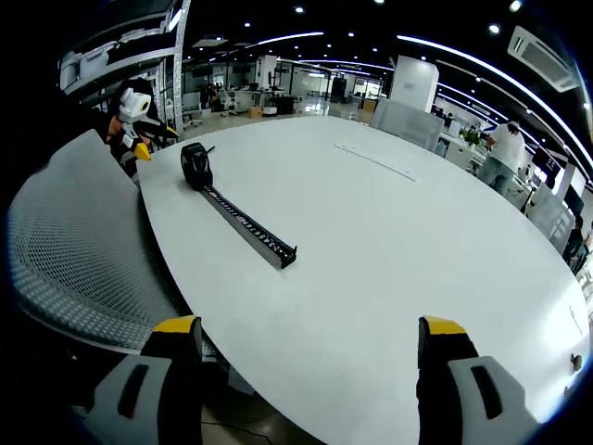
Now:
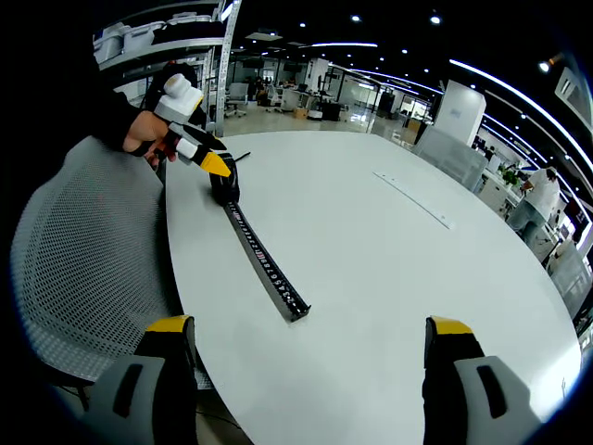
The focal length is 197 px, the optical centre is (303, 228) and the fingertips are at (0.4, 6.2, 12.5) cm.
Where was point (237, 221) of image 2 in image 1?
[215, 198]
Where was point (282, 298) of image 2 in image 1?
[268, 248]
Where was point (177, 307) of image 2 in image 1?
[173, 289]
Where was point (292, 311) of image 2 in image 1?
[281, 258]
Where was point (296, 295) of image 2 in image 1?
[280, 243]
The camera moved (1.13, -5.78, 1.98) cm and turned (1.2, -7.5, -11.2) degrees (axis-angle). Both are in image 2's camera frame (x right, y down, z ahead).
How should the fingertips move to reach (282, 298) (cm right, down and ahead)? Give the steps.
Match in image 1: (268, 248)
Lens distortion: small
Without the rotation = (268, 248) rotated by (-1.2, 7.5, 11.2) degrees = (290, 247)
Parallax in y = 247 - 298 = -51 px
Pixels from centre = 247 - 228 = 19 px
Depth = (focal length * move down - pixels from centre * move ahead) / parallax = (197 * (-5.78) - 19 * 1.98) / (-51) = (-1138.66 - 37.62) / (-51) = -1176.28 / (-51) = 23.1 cm
Right of the camera: about -2.6 cm
Down from the camera: about 8.5 cm
From the fingertips = (right, down, depth) - fingertips = (-2.6, 8.5, 23.1) - (0.4, 6.2, 12.5) = (-3.0, 2.3, 10.6) cm
Between the fingers? no
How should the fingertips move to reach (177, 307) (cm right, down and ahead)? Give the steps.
Match in image 1: (173, 289)
Lens distortion: too large to triangulate
Depth by eye: about 21.3 cm
Right of the camera: about -17.2 cm
Down from the camera: about 10.7 cm
From the fingertips = (right, down, depth) - fingertips = (-17.2, 10.7, 21.3) - (0.4, 6.2, 12.5) = (-17.6, 4.5, 8.8) cm
Between the fingers? no
